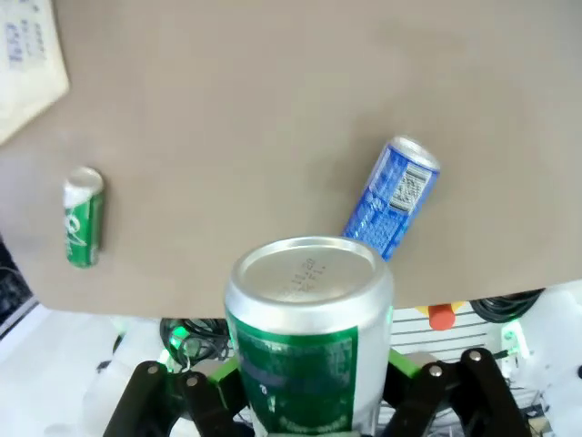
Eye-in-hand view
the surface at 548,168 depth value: 10 inches
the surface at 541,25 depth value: 8 inches
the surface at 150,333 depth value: 25 inches
